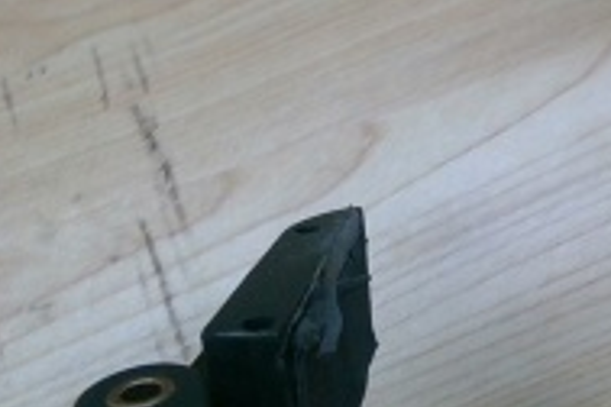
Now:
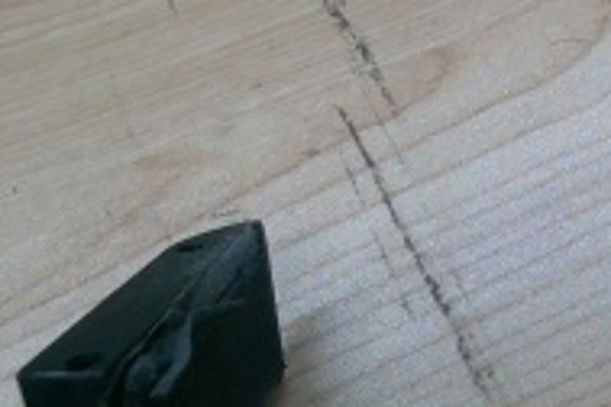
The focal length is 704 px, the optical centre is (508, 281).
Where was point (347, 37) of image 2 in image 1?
[155, 157]
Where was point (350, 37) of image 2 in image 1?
[158, 157]
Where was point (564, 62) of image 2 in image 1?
[325, 187]
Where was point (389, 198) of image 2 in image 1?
[169, 299]
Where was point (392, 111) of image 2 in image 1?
[182, 225]
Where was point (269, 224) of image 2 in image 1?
[74, 317]
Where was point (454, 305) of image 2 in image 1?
hidden
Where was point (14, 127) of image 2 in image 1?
out of view
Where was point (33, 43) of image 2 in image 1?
out of view
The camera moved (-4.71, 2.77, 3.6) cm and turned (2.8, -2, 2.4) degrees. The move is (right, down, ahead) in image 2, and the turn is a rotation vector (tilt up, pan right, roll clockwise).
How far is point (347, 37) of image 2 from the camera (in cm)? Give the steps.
Match in image 1: (155, 157)
Lens distortion: small
With the camera's turn undone = (155, 157) rotated by (-2.8, 2, -2.4) degrees = (183, 208)
Shift in y = 208 − 37 = 171 px
Pixels from centre = 208 − 281 = -73 px
Depth = (focal length × move down − pixels from centre × move ahead) / shift = (704 × 2.77 − (-73) × 3.6) / 171 = (1950.08 − (-262.8)) / 171 = 2212.88 / 171 = 12.9 cm
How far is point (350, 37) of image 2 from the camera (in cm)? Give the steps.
Match in image 1: (158, 157)
Lens distortion: small
With the camera's turn undone = (158, 157) rotated by (-2.8, 2, -2.4) degrees = (186, 208)
Shift in y = 208 − 37 = 171 px
Pixels from centre = 208 − 281 = -73 px
Depth = (focal length × move down − pixels from centre × move ahead) / shift = (704 × 2.77 − (-73) × 3.6) / 171 = (1950.08 − (-262.8)) / 171 = 2212.88 / 171 = 12.9 cm
